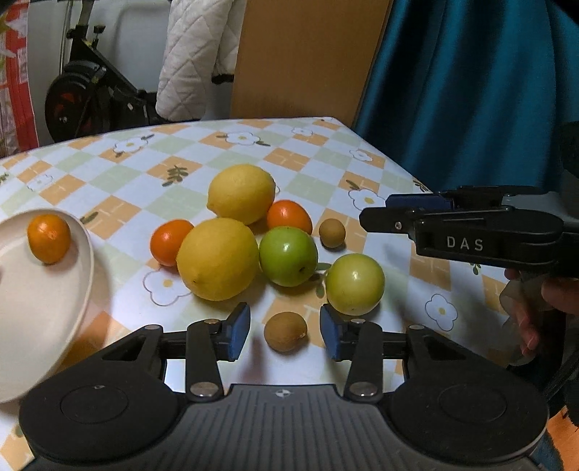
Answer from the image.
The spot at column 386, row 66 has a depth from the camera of 47.9 centimetres.
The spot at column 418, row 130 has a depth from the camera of 48.7 centimetres.
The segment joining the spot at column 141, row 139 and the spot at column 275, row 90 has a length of 35.6 centimetres.
